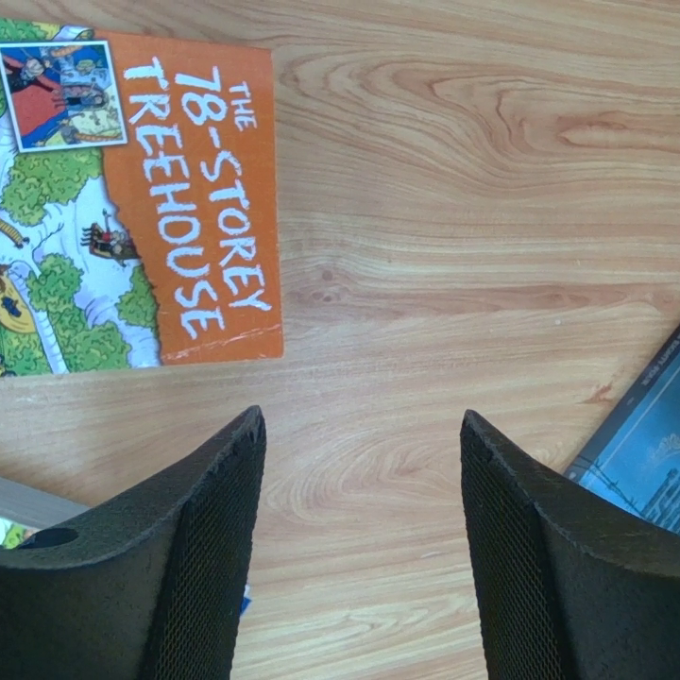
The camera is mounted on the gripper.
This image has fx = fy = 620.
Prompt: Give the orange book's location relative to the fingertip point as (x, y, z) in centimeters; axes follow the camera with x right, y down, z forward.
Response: [-12.8, -8.4, 7.4]

